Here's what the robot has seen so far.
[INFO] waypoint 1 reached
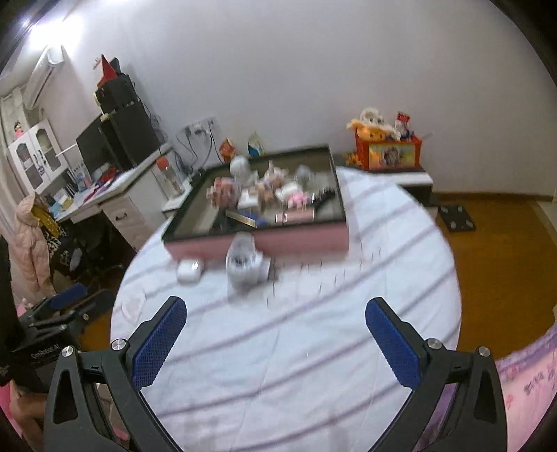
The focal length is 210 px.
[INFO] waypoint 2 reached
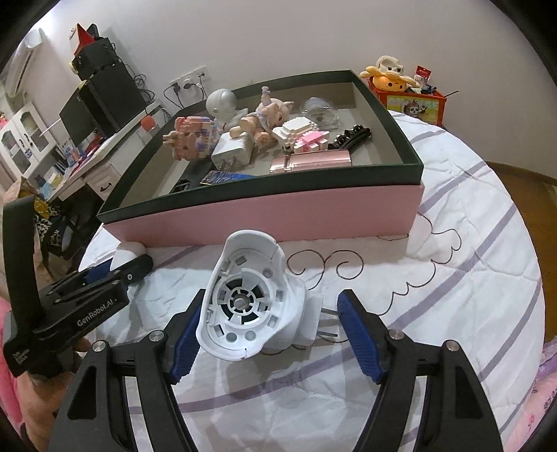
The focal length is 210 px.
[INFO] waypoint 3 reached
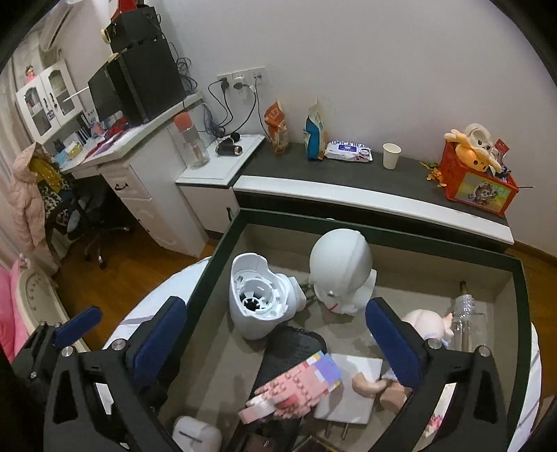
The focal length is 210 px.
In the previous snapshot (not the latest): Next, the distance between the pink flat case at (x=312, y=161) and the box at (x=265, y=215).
around 4.5 centimeters
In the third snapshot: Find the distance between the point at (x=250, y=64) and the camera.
around 69.0 centimeters
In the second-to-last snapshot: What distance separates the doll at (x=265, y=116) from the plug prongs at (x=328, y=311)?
around 19.8 centimeters
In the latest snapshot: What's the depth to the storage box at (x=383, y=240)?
around 15.0 centimeters
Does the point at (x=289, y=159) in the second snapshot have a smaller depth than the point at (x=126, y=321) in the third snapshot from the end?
yes
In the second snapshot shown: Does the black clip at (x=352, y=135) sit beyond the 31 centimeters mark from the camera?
no
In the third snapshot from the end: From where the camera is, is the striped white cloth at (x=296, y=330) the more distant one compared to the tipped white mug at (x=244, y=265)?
no
